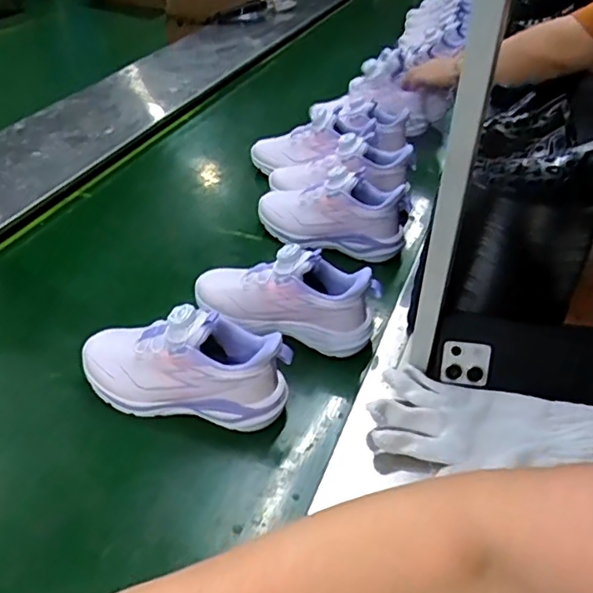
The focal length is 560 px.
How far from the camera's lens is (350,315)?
2.021 feet

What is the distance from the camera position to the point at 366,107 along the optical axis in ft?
3.18

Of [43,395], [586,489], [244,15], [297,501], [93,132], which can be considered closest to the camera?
[586,489]

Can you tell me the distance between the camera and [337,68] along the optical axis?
1302 mm

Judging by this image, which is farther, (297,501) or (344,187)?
(344,187)

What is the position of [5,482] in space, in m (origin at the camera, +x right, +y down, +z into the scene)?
(-0.267, 0.171, 0.514)

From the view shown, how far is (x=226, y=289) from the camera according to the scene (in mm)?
663

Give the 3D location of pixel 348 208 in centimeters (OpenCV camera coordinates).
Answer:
(7.0, -11.9, 75.7)

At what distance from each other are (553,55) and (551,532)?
85.8cm

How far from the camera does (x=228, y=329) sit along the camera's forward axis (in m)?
0.57

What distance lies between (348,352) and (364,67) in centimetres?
68.4

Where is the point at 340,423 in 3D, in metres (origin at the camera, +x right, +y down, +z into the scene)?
(0.045, 0.129, 0.569)

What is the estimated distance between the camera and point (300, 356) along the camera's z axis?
2.153ft

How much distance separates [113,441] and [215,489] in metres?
0.11

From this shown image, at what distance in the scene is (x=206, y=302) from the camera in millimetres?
679

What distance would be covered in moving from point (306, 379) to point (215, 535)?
227 mm

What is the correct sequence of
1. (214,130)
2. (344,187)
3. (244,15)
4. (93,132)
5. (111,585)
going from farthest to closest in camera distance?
(244,15), (214,130), (93,132), (344,187), (111,585)

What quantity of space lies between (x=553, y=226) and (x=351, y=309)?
21.6cm

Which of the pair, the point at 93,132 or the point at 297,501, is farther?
the point at 93,132

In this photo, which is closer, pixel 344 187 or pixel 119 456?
pixel 119 456

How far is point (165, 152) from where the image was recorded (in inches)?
43.12

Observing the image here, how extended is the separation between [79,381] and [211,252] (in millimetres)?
271

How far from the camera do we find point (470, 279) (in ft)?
1.83
